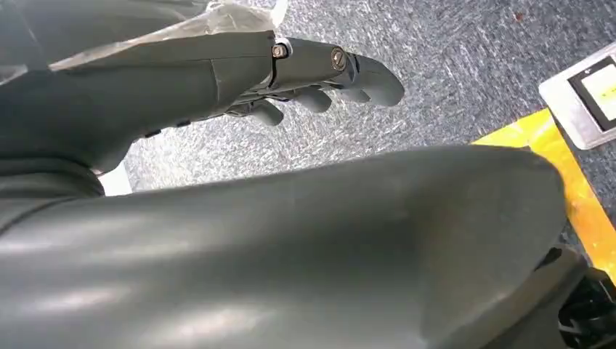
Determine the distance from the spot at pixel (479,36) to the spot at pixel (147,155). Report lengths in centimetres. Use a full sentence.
In the real scene, the spot at pixel (479,36) and the spot at pixel (147,155) are separated by 140.3 cm, point to point.
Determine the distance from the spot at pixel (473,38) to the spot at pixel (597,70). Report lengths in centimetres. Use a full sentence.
In the real scene, the spot at pixel (473,38) and the spot at pixel (597,70) are separated by 18.4 cm, point to point.
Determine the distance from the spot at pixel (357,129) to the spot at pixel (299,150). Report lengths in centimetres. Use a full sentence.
In the real scene, the spot at pixel (357,129) and the spot at pixel (299,150) are separated by 19.1 cm, point to point.
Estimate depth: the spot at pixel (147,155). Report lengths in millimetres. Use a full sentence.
The spot at pixel (147,155) lies at roughly 1440 mm from the camera.
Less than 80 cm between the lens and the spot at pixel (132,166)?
No.
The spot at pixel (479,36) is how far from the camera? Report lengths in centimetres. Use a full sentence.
Measured from the camera, the spot at pixel (479,36) is 53.6 cm away.
